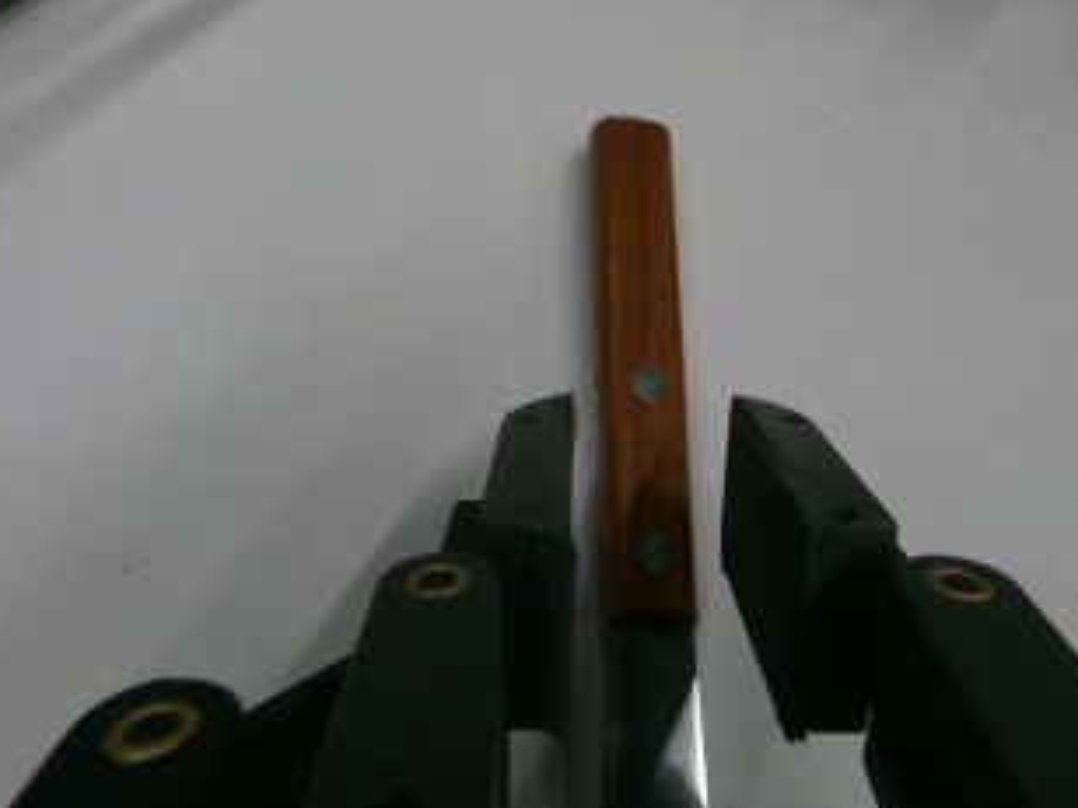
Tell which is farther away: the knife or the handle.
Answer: the handle
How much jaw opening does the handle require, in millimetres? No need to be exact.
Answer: about 12 mm
